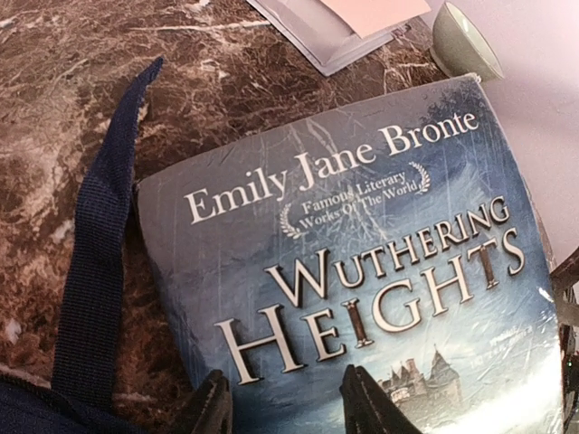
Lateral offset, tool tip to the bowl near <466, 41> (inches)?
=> Right by 7.7 in
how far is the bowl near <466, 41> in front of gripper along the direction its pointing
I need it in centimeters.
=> ~25.2 cm
